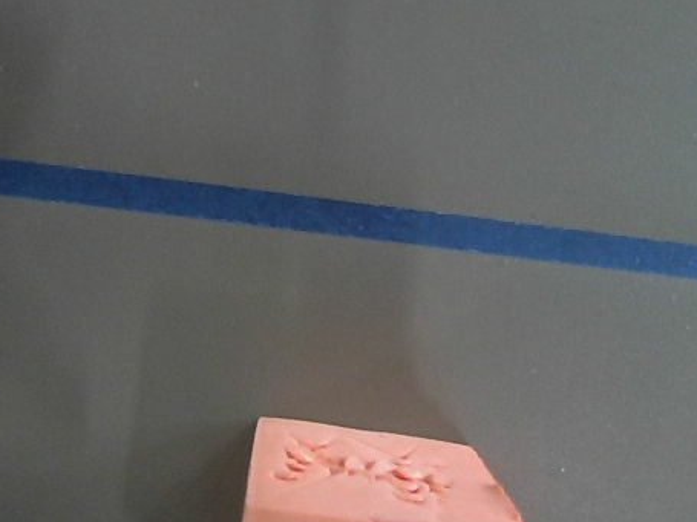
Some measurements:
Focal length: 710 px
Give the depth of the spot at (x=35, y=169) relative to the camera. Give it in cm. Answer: 18.9 cm
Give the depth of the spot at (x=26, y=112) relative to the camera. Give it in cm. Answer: 18.8 cm
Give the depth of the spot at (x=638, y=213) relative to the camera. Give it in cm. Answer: 20.3 cm
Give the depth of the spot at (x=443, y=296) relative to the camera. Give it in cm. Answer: 20.1 cm
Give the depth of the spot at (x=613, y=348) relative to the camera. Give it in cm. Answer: 20.6 cm
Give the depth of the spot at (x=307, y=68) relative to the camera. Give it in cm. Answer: 19.3 cm
